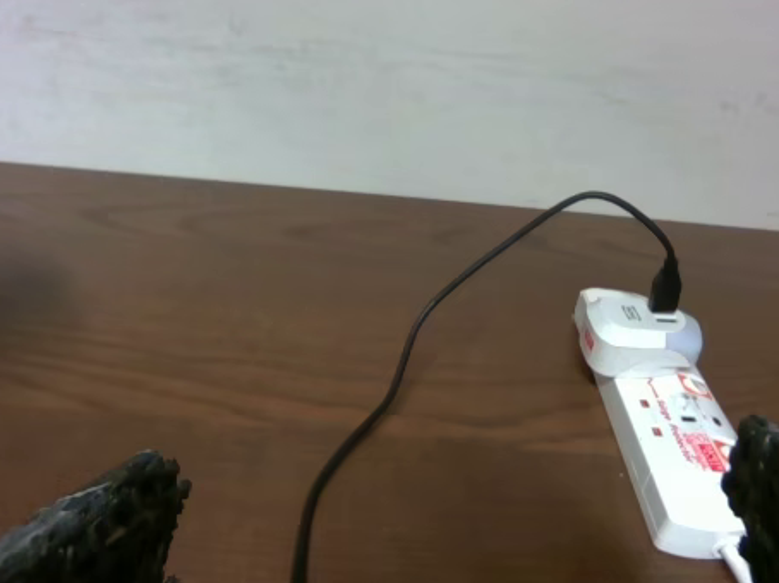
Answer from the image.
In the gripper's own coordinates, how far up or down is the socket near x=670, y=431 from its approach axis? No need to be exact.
Down 0.13 meters
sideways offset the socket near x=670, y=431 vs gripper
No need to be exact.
Right 0.13 meters
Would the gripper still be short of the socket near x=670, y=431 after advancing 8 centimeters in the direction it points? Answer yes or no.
Yes
